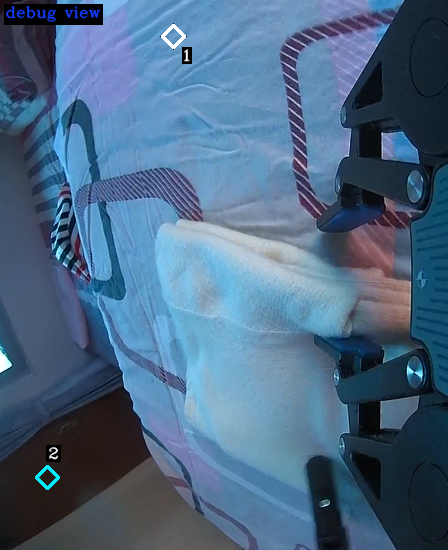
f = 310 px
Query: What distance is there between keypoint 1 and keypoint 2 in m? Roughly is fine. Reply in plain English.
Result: It comes to 2.45 metres.
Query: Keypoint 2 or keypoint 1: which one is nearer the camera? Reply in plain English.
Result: Keypoint 1.
